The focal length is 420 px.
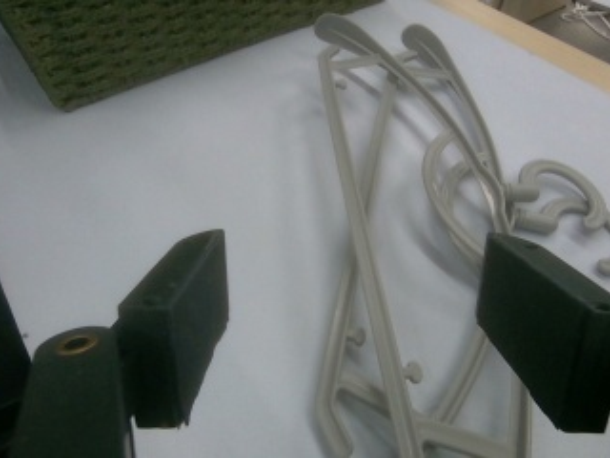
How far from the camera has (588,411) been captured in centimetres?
7.2

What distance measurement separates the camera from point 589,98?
0.371 metres

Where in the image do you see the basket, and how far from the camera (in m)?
(151, 37), 0.350 m

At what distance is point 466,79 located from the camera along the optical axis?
387mm

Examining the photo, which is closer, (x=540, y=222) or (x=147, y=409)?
(x=147, y=409)

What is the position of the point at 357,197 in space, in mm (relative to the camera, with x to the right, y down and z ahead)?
(38, -22, 294)

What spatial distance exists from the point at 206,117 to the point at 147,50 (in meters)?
0.079

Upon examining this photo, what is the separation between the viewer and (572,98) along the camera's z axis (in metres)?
0.371

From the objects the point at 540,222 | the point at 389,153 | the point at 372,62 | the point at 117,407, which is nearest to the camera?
the point at 117,407

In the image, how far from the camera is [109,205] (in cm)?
29.1

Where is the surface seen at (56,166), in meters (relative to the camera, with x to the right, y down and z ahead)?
(-0.185, -0.046, 0.312)

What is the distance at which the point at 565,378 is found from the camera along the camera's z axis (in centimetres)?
7.2

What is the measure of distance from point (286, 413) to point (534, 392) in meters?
0.153

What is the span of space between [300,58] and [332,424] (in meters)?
0.331

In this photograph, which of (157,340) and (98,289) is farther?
(98,289)

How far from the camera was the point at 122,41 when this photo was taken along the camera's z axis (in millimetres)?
338

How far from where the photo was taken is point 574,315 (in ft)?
0.230

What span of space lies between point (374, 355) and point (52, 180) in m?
0.257

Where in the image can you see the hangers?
(370, 191)
